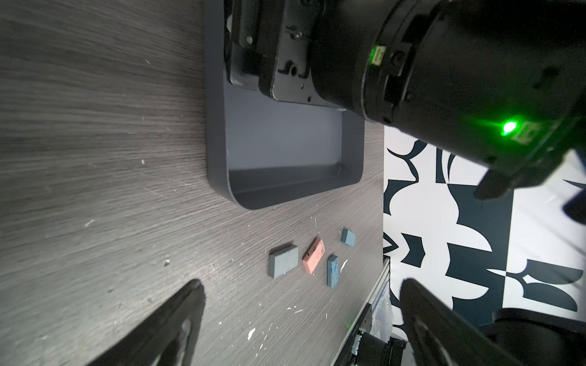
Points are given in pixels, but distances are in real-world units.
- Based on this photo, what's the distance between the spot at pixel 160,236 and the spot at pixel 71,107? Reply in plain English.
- That's roughly 3.5 inches.
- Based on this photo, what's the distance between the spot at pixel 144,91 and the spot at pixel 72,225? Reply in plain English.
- That's roughly 3.4 inches.
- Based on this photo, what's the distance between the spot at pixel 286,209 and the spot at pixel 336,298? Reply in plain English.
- That's roughly 9.5 inches.
